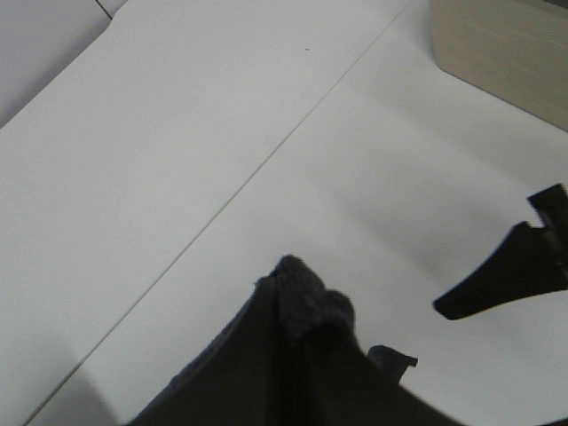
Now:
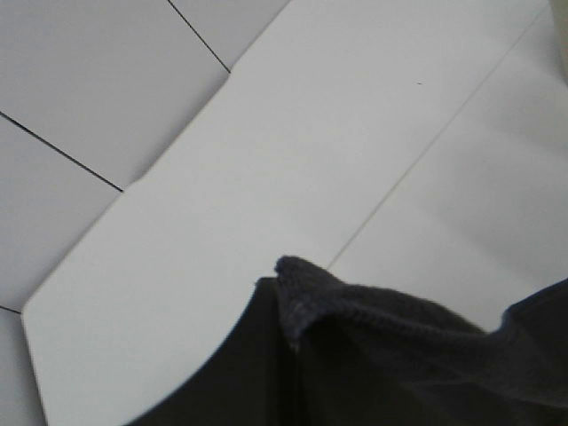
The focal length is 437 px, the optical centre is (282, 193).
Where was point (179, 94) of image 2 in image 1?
[49, 37]
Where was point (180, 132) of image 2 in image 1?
[51, 81]
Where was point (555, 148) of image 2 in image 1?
[420, 120]
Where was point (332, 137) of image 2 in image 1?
[220, 97]
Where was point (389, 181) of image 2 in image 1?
[274, 145]
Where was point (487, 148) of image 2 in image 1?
[364, 117]
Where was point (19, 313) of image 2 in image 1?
out of view
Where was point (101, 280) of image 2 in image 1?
out of view
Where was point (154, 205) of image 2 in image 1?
[18, 162]
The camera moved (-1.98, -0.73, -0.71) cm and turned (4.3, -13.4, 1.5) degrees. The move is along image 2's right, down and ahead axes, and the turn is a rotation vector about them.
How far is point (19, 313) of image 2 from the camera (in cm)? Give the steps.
Same point in image 1: out of view, so can't triangulate
Depth ≈ 105.3 cm
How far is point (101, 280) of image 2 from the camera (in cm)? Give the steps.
Same point in image 1: out of view, so can't triangulate
Depth ≈ 96.6 cm
